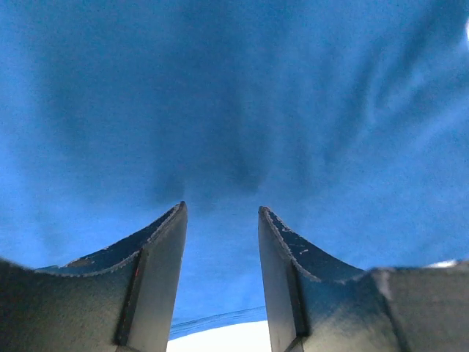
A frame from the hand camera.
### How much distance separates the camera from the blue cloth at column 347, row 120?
Looks like 148 mm.

